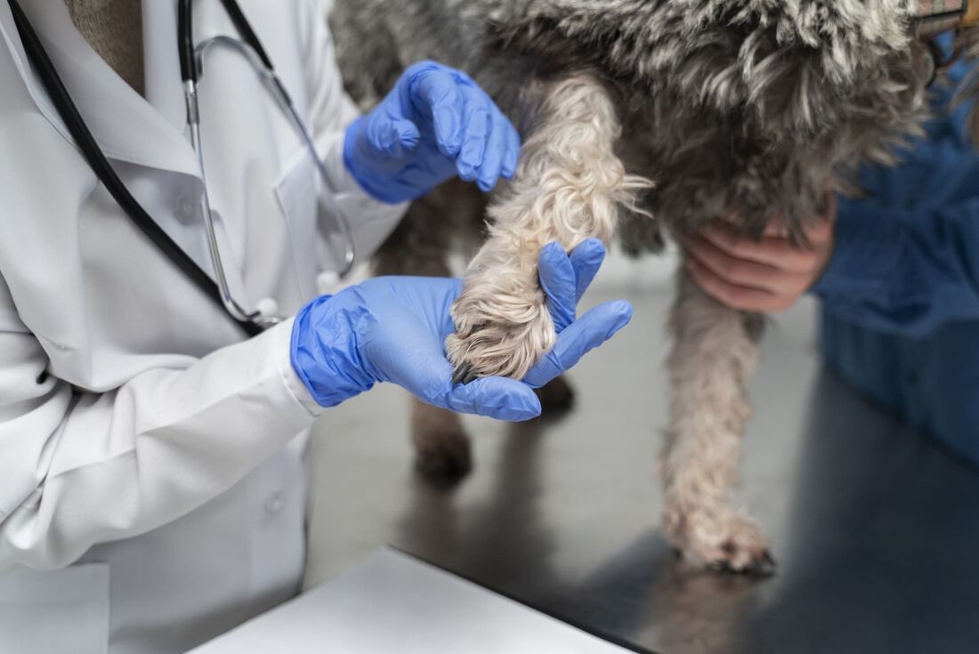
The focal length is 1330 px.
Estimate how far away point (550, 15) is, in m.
0.83
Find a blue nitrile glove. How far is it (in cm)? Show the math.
Location: (423, 326)
Endpoints: (291, 355), (632, 314)
Size in pixels = √((632 − 291)² + (355 − 314)²) = 343 px
Actual size ≈ 21.0 cm
Depth = focal length × actual size / size in pixels = 1330 × 21.0 / 343 = 81.4 cm
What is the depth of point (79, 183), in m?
0.82
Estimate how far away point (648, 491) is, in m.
1.21
